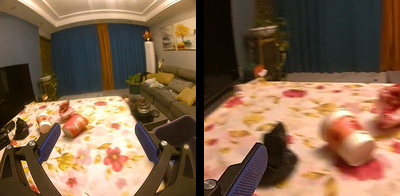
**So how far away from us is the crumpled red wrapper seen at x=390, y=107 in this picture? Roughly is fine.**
35 centimeters

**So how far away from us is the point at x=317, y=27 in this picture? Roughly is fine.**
297 centimeters

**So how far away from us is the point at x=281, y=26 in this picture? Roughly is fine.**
216 centimeters

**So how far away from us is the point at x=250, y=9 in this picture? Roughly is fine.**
217 centimeters

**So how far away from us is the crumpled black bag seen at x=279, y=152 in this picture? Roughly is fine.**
27 centimeters

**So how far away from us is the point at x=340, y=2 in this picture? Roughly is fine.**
272 centimeters

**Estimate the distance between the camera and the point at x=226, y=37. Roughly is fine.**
155 centimeters

